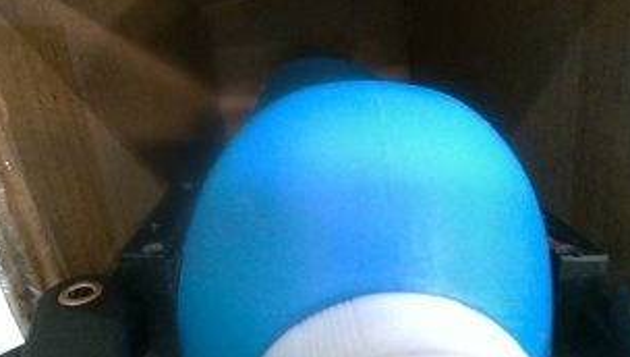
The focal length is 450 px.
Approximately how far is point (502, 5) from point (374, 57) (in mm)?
98

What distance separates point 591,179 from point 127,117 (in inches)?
3.84

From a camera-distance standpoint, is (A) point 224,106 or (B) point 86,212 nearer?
(B) point 86,212

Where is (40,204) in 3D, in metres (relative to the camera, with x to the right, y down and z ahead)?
(-0.042, 0.004, 0.066)

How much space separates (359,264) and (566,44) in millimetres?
65

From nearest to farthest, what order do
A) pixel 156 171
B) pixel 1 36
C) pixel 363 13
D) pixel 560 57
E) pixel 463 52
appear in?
pixel 1 36 < pixel 560 57 < pixel 156 171 < pixel 463 52 < pixel 363 13

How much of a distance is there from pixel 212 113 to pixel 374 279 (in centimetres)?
14.9

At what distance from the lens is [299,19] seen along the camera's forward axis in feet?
0.670

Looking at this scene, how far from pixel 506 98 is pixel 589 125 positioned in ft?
0.107

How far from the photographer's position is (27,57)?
66 mm

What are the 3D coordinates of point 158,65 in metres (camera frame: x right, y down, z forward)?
(-0.046, -0.033, 0.129)

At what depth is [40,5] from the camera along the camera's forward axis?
71 millimetres

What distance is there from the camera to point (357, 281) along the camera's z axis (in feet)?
0.200

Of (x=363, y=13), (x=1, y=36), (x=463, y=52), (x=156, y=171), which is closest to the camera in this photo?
(x=1, y=36)

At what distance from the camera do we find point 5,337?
0.880 feet

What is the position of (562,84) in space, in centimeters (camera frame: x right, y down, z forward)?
(5.1, -1.9, 9.4)

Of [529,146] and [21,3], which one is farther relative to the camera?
[529,146]

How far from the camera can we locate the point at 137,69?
112 millimetres

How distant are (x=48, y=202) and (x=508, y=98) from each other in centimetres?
10.5

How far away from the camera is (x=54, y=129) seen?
2.82 inches

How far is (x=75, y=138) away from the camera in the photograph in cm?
7.8

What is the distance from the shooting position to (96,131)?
86 mm

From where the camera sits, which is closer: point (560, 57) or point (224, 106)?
point (560, 57)
